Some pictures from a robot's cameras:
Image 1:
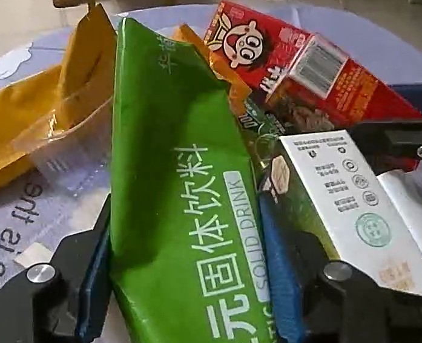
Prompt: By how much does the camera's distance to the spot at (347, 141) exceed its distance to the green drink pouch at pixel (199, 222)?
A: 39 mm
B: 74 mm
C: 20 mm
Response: A

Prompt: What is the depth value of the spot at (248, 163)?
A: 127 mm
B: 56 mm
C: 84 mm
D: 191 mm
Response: A

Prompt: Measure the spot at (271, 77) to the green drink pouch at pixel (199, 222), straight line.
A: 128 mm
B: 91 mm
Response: A

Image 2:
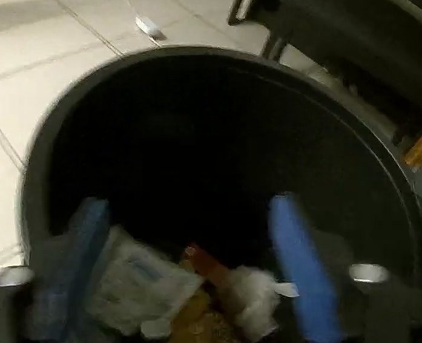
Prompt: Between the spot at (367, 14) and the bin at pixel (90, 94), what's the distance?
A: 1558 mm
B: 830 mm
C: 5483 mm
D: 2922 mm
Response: A

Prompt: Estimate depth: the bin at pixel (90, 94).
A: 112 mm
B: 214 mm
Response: B

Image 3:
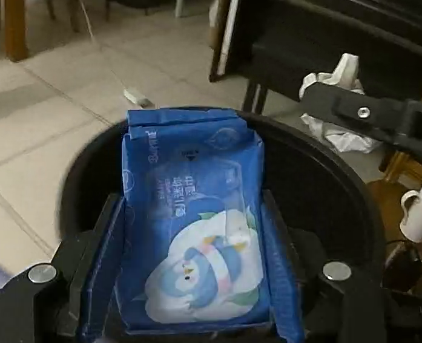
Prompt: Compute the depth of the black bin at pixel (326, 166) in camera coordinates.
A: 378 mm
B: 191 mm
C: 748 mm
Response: A

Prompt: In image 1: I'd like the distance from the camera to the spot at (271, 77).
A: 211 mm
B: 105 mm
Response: A

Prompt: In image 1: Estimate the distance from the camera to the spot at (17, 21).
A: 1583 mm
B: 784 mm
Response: A

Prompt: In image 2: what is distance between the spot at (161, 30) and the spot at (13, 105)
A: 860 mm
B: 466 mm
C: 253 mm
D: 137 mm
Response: A

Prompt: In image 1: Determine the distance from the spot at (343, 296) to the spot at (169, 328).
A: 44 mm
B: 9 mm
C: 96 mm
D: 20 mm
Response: A

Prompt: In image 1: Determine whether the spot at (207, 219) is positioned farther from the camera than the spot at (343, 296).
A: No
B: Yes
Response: B

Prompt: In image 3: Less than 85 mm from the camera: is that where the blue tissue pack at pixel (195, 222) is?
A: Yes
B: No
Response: B

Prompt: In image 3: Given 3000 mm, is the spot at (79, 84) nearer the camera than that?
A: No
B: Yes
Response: B

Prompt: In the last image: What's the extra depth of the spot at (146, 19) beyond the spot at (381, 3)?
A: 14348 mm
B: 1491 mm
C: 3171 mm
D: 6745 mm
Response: B

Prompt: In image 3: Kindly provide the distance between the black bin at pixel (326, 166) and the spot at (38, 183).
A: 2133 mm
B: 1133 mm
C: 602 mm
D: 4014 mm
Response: B

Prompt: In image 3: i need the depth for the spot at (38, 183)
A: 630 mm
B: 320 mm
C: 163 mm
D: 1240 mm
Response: D

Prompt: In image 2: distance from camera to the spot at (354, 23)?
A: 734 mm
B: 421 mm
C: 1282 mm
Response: C

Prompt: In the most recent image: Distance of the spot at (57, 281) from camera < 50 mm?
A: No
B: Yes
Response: A

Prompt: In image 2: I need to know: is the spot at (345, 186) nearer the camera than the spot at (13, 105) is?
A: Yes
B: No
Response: A

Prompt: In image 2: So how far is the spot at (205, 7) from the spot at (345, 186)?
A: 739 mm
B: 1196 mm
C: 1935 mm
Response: C

